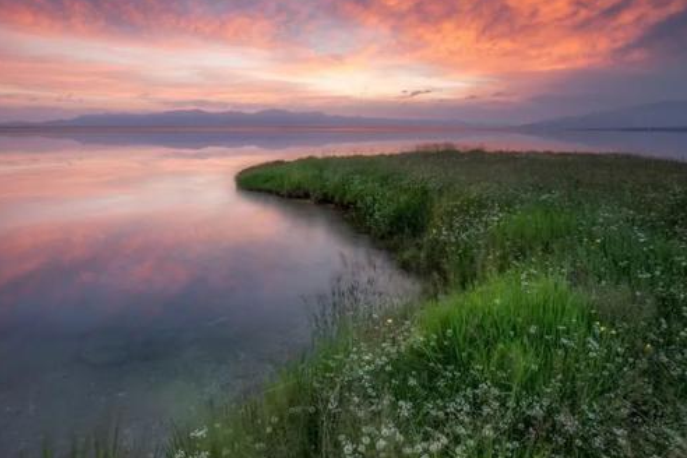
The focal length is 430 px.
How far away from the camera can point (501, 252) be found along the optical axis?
34.5ft

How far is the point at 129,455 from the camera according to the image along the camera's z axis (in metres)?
5.32

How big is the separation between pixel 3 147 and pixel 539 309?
92.0m

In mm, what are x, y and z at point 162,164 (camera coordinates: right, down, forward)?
(-20528, -7363, 47422)

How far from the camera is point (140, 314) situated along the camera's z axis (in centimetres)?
960

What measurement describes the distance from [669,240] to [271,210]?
1577cm

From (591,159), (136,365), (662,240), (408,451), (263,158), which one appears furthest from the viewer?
(263,158)

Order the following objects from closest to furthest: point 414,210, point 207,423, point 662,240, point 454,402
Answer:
point 454,402 → point 207,423 → point 662,240 → point 414,210

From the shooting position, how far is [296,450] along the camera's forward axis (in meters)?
4.25

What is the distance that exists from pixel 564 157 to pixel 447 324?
32830mm

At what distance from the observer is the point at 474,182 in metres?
18.0

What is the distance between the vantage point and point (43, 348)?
803cm

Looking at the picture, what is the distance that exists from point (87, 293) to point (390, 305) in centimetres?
768

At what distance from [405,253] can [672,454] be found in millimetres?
9867

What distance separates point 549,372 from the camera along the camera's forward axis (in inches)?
194

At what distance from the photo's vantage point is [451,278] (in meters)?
9.60

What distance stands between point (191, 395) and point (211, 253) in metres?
8.26

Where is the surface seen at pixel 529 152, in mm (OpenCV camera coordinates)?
(16341, -6792, 39679)

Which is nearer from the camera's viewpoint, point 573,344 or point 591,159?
point 573,344

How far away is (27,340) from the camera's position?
327 inches

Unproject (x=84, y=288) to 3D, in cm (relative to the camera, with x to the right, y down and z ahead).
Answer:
(-684, 156, 1100)

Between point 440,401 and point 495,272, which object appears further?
point 495,272

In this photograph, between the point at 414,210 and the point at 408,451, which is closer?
the point at 408,451
